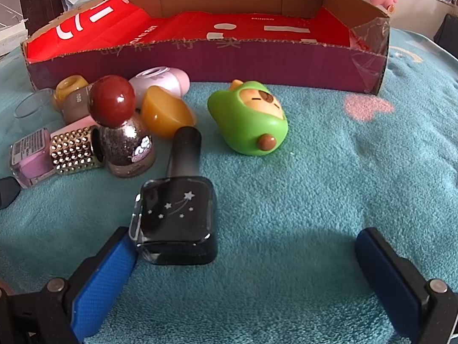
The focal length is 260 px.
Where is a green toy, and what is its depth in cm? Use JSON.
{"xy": [250, 117], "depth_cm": 13.0}
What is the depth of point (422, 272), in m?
0.09
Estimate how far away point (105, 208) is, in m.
0.12
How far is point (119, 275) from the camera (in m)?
0.08
